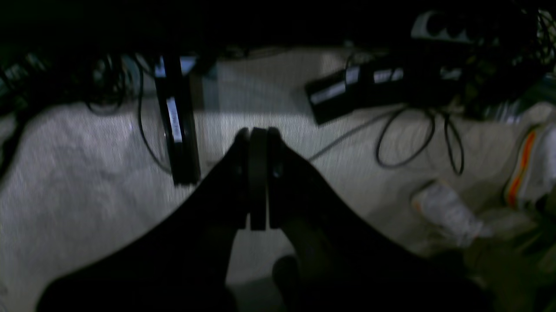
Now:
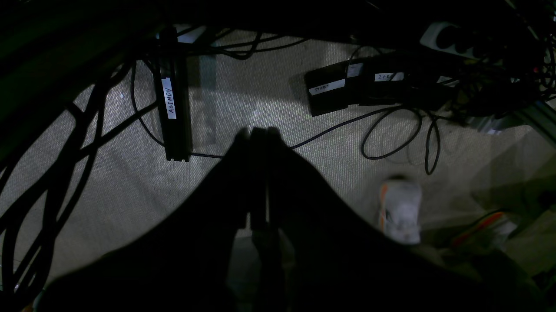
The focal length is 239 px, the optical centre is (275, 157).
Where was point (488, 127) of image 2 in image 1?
[506, 116]
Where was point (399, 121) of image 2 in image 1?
[410, 123]
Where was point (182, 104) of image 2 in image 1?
[188, 129]
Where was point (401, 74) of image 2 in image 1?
[400, 71]
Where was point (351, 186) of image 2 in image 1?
[375, 203]
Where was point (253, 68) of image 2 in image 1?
[254, 86]
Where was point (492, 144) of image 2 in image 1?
[515, 134]
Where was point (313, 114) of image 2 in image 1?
[319, 125]
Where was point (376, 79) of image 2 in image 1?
[376, 80]
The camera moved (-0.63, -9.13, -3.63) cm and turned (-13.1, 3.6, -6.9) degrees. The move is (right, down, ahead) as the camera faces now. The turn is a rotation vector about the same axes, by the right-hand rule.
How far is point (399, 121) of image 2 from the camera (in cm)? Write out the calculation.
Same point in image 1: (410, 123)
Lens distortion: small
With the camera's turn undone = (410, 123) rotated by (13.1, -3.6, 6.9) degrees = (404, 83)
Parallax in y = 83 - 121 = -38 px
Pixels from centre = 83 - 157 = -74 px
Depth = (focal length · move down - pixels from centre · move ahead) / parallax = (239 · (-9.13) - (-74) · (-3.63)) / (-38) = (-2182.07 - 268.62) / (-38) = -2450.69 / (-38) = 64.5 cm
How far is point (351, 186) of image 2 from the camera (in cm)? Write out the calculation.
Same point in image 1: (375, 203)
Lens distortion: small
With the camera's turn undone = (375, 203) rotated by (13.1, -3.6, 6.9) degrees = (353, 158)
Parallax in y = 158 - 186 = -28 px
Pixels from centre = 158 - 157 = 1 px
Depth = (focal length · move down - pixels from centre · move ahead) / parallax = (239 · (-9.13) - 1 · (-3.63)) / (-28) = (-2182.07 - (-3.63)) / (-28) = -2178.44 / (-28) = 77.8 cm
